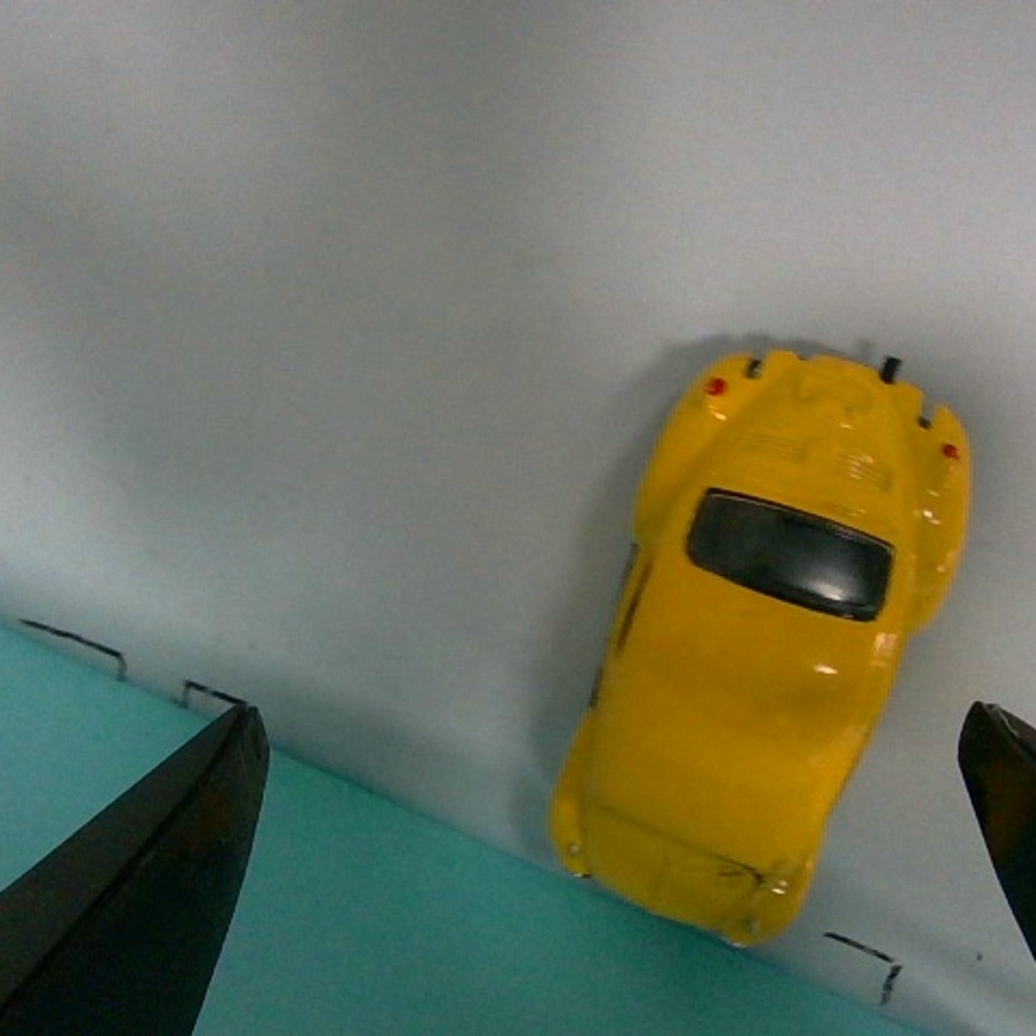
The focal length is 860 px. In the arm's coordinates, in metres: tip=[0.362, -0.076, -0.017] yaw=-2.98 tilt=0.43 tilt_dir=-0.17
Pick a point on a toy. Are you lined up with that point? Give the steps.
Toy: at (771, 635)
Where the gripper would land: (637, 646)
Gap right in the image: about 0.017 m
Gap up in the image: about 0.006 m
Image right, in the arm's axes = (cos(yaw), sin(yaw)) = (cos(-2.98), sin(-2.98)) = (-0.987, -0.161)
Image up, in the arm's axes = (-sin(yaw), cos(yaw)) = (0.161, -0.987)
Move = gap right * image right + gap up * image up = 0.017 * (-0.987, -0.161) + 0.006 * (0.161, -0.987) = (-0.016, -0.009) m
New position = tip + move = (0.362, -0.076) + (-0.016, -0.009) = (0.346, -0.085) m
Distance to move = sqrt((-0.016)^2 + (-0.009)^2) = 0.018 m
Lined up (within 0.02 m)? 0.018 < 0.02, so yes
